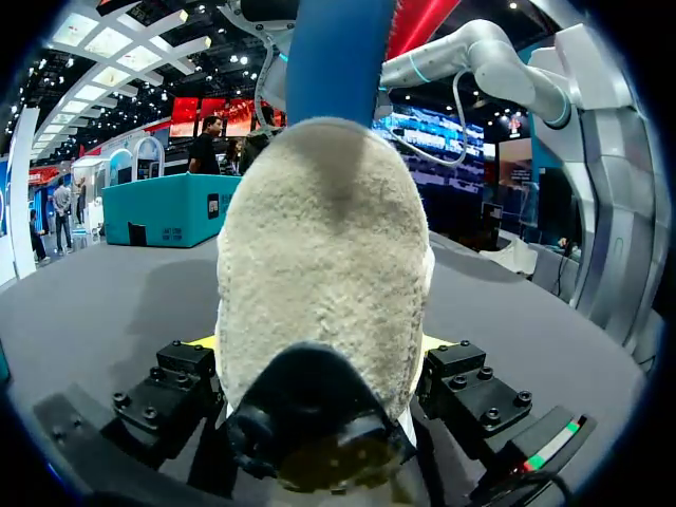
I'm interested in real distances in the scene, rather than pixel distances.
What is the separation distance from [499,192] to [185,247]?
549.5 centimetres

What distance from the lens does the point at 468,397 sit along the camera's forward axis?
4.6cm

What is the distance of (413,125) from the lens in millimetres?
3008

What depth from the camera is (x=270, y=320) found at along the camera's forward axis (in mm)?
54

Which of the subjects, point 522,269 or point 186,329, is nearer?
point 186,329

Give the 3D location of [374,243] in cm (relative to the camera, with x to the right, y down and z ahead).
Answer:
(1.1, -0.2, 5.7)

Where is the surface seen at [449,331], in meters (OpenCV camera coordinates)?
(0.103, 0.068, 0.168)

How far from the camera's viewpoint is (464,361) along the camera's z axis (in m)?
0.061

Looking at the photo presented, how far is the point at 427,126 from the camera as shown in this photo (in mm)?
3027

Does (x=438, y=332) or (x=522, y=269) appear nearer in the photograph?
(x=438, y=332)

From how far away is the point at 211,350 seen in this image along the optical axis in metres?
0.070

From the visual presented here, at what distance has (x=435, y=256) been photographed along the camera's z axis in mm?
397

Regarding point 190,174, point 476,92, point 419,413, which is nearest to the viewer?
point 419,413

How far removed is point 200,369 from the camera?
5.8 centimetres

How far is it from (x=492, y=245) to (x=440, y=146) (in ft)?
6.356

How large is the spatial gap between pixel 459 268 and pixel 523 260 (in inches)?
67.93

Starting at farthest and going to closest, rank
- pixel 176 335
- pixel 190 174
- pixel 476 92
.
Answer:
pixel 476 92
pixel 190 174
pixel 176 335

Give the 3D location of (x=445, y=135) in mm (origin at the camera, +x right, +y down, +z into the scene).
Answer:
(1938, -1995, 3063)

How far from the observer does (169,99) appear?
3.403 meters

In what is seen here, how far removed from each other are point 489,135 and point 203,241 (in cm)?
595.9

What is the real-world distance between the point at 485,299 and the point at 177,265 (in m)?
0.425

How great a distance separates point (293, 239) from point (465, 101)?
5.989 m

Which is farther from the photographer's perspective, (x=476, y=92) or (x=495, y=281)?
(x=476, y=92)
